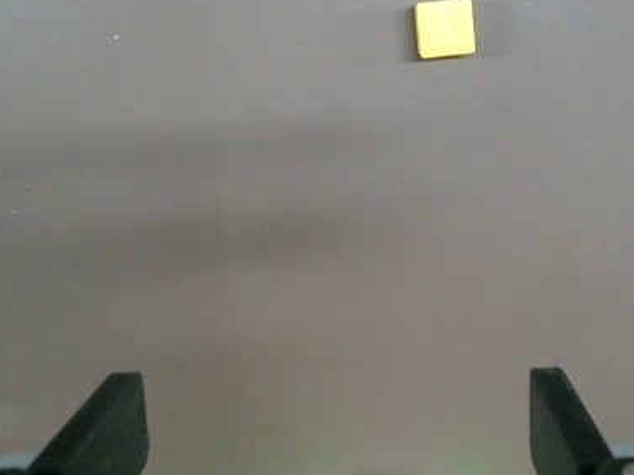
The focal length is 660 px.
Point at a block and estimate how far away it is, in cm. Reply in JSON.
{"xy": [442, 22], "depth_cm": 60.0}
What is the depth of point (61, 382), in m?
0.72
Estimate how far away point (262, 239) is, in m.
0.68
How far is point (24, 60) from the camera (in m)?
0.66
